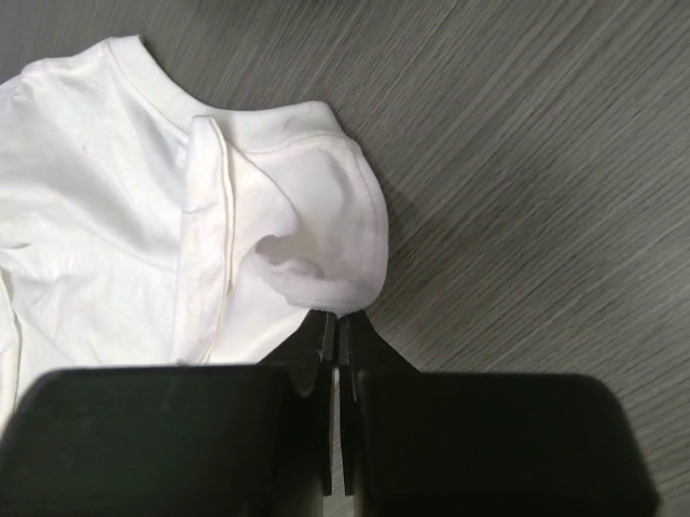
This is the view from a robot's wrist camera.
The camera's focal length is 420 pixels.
1. Is the spot at (129, 105) set back farther from the camera than the spot at (643, 120)? (yes/no)
Yes
2. How much larger is the depth of the spot at (527, 92) than that of the spot at (32, 414)? In cm, please. Leave out the unit.
12.8
3. Which of the spot at (174, 270) and the spot at (603, 293) is at the front, depth-wise?
spot at (603, 293)
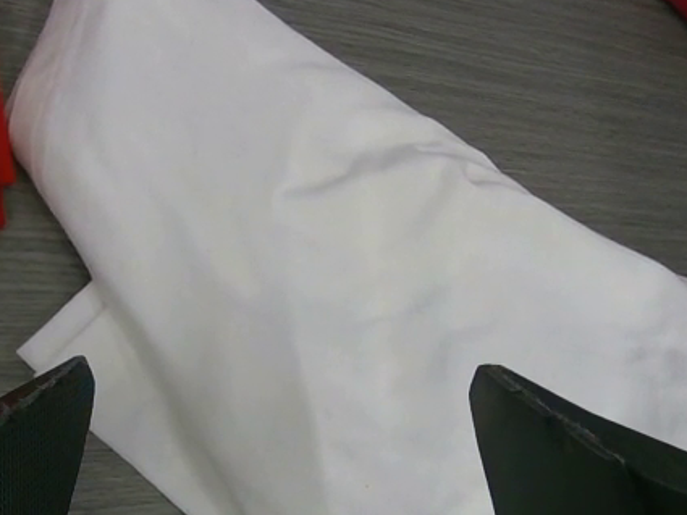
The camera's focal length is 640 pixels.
4. Is the spot at (429, 459) set back farther from the camera than the spot at (548, 228)? (yes/no)
No
5. Which of the spot at (568, 233) and the spot at (314, 407) is at the front, depth-wise?
spot at (314, 407)
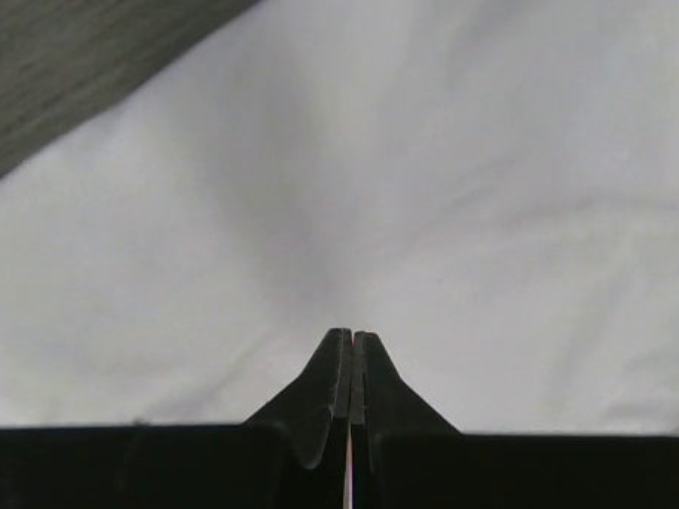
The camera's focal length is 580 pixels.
6. Which of the spot at (320, 77) and the spot at (198, 444) is at the front, depth-wise?
spot at (198, 444)
